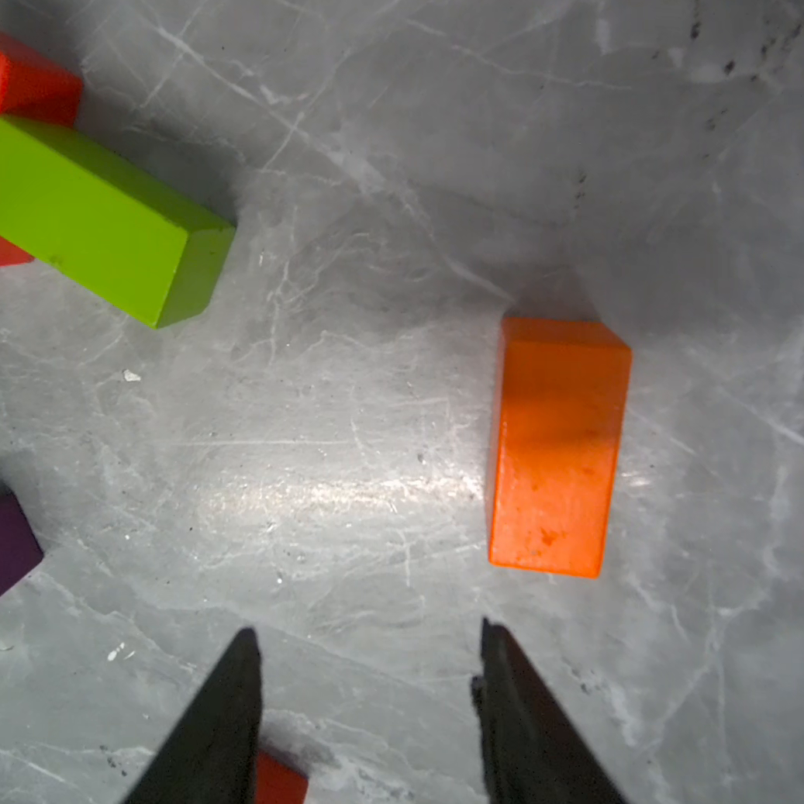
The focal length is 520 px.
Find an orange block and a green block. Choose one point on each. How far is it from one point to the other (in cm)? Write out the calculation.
Orange block: at (563, 363), depth: about 12.7 cm
Green block: at (67, 198), depth: about 14.1 cm
Gap across the image: about 13.5 cm
Depth gap = 14.1 - 12.7 = 1.4 cm
Total distance = sqrt(gap across the image^2 + depth gap^2) = sqrt(13.5^2 + 1.4^2) = 13.6 cm
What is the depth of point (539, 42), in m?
0.14
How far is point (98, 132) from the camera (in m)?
0.17
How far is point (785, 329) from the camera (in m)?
0.14
